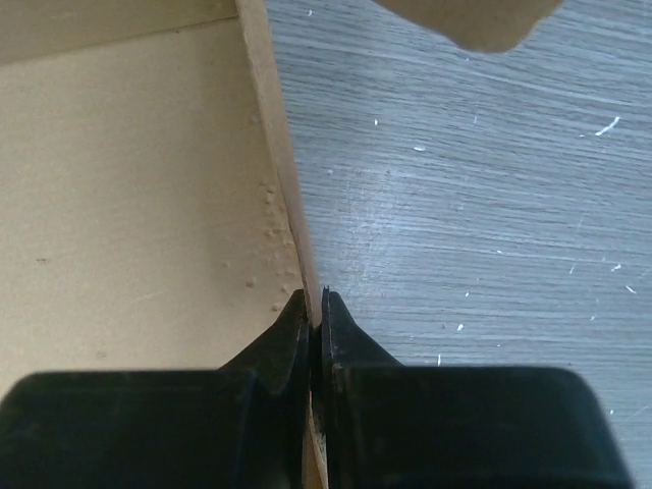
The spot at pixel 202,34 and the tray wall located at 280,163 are 5.2 cm apart.
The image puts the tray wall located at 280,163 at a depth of 15.5 cm.
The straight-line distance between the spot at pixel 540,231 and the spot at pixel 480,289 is 3.9 cm.
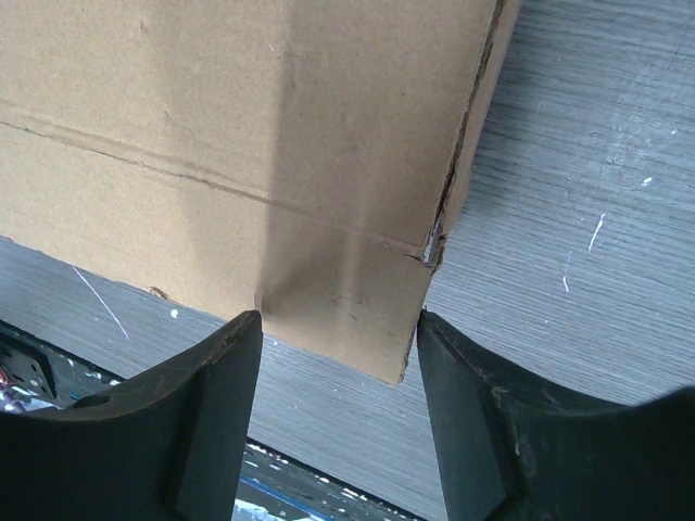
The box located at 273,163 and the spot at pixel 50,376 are 43.3 cm apart.
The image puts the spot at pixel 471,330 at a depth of 21.3 cm.
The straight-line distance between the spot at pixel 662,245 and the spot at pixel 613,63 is 7.1 cm.
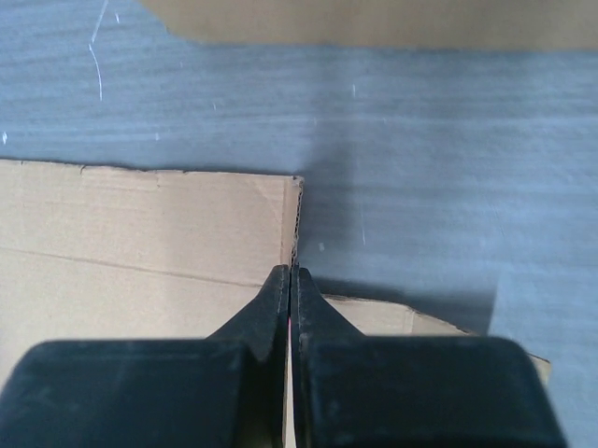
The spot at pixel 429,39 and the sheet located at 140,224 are 17.8 cm apart.
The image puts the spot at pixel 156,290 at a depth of 22.0 cm.
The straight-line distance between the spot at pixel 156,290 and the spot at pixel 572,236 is 21.9 cm.
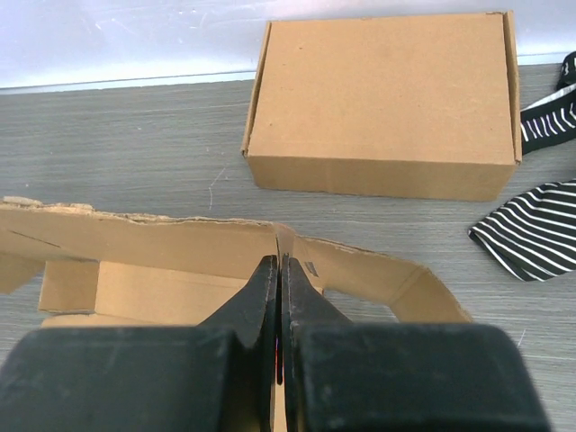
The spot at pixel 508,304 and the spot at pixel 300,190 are 23.6 cm apart.
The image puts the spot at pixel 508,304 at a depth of 33.2 cm.
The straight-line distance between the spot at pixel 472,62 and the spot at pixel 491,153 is 10.5 cm.
